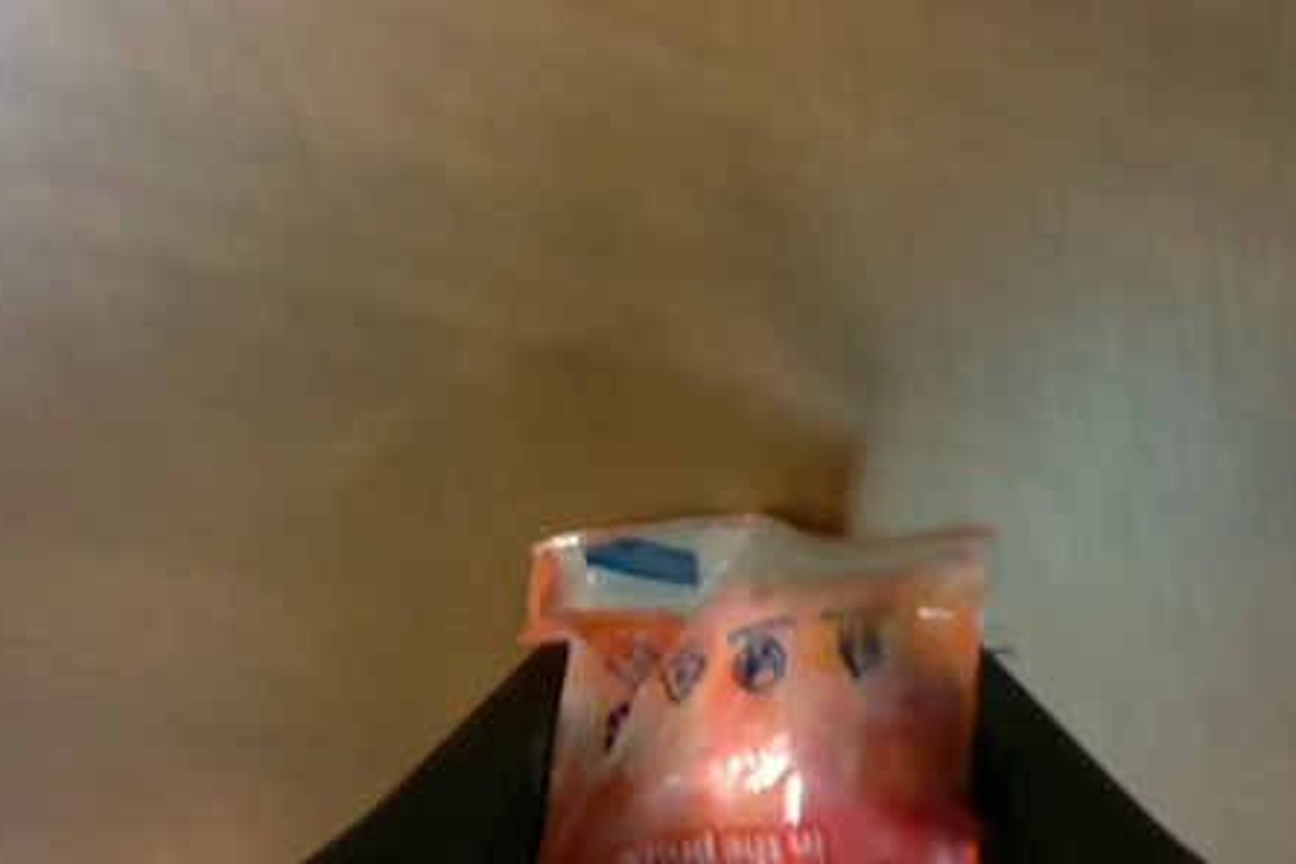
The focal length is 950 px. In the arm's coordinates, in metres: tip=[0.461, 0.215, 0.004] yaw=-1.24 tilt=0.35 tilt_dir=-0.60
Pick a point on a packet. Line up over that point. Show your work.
Packet: pixel (763, 731)
Going straight down, the gripper lands at: (762, 683)
Gap right in the image ~ -0.004 m
Gap up in the image ~ 0.006 m, ignoring height (the point only appears below the landing spot because of the viewpoint)
Image right, in the arm's axes = (cos(yaw), sin(yaw)) = (cos(-1.24), sin(-1.24)) = (0.325, -0.946)
Image up, in the arm's axes = (-sin(yaw), cos(yaw)) = (0.946, 0.325)
Move = gap right * image right + gap up * image up = -0.004 * (0.325, -0.946) + 0.006 * (0.946, 0.325) = (0.004, 0.006) m
Target = tip + move = (0.461, 0.215) + (0.004, 0.006) = (0.465, 0.221) m
Distance to move = sqrt(0.004**2 + 0.006**2) = 0.007 m
Lined up before moving (within 0.02 m)? 0.007 < 0.02, so yes
